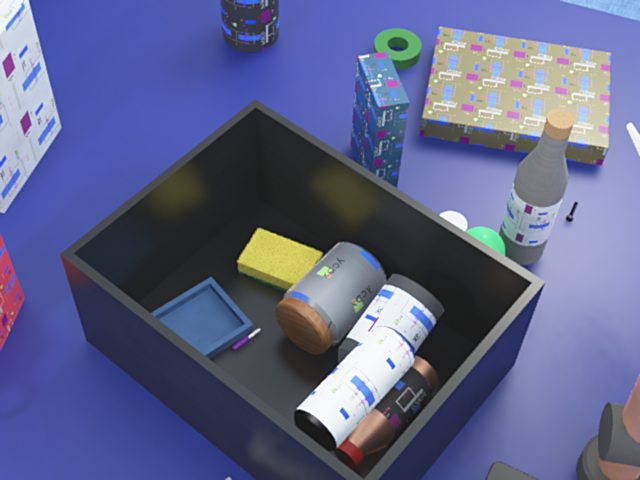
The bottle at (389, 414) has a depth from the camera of 104.1 cm.
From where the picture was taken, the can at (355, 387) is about 93.9 cm away.
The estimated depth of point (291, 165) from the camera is 117.1 cm.
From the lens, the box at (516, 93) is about 136.1 cm away.
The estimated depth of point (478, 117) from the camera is 133.0 cm.
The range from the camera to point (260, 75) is 141.9 cm.
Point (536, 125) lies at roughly 132.5 cm from the camera.
